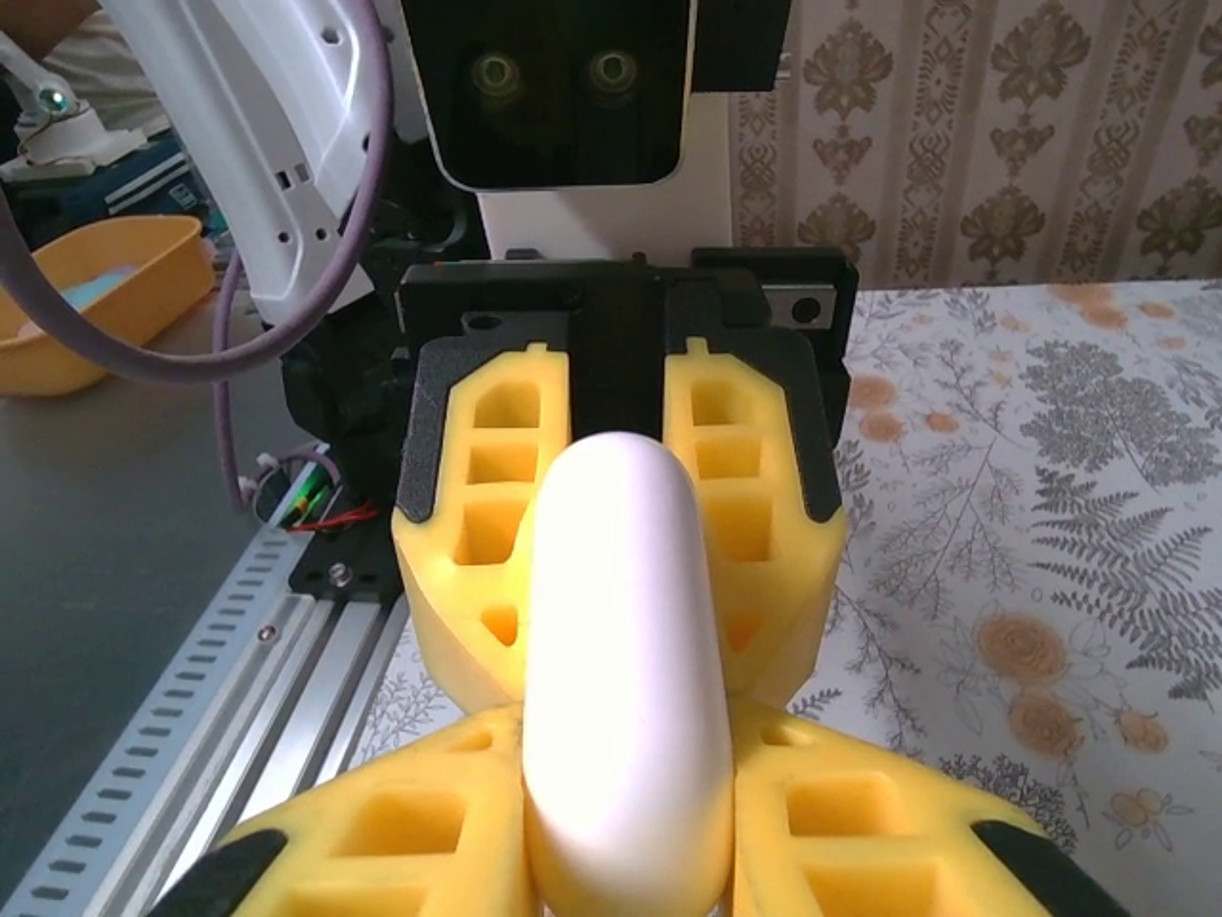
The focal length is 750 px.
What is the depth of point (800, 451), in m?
0.117
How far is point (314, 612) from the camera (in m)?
0.433
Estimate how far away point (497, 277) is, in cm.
14.8
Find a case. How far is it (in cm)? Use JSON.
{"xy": [627, 669], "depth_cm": 7.3}
